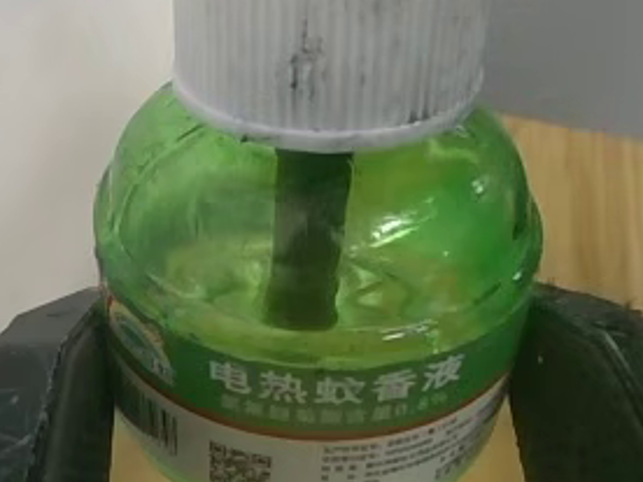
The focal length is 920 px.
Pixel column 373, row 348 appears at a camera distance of 7.5 cm.
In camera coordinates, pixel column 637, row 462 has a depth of 7.0 cm.
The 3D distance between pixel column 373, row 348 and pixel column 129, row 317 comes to 2.1 cm.
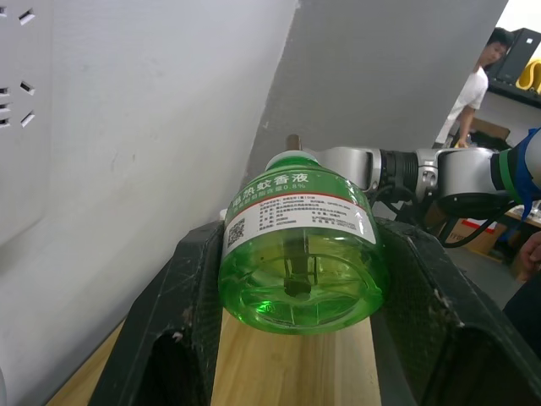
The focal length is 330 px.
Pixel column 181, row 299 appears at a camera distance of 6.2 cm.
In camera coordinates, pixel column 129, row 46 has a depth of 21.6 cm.
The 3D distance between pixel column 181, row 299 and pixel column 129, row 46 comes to 20.7 cm.
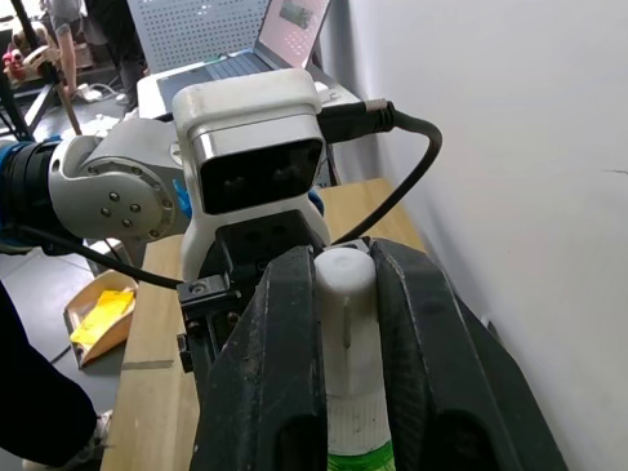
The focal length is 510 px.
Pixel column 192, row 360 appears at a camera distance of 17.8 cm.
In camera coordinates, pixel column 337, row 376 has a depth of 10.7 cm.
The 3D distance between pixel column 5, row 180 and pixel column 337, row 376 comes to 22.0 cm.
